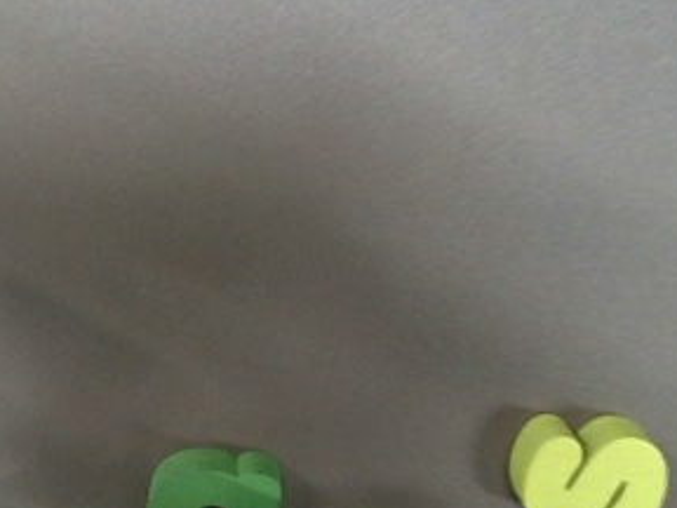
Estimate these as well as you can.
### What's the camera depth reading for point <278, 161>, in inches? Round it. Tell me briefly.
6 inches or so.

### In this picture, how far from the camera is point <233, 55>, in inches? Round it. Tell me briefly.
Roughly 6 inches.

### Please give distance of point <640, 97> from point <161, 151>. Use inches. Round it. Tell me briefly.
Just about 3 inches.

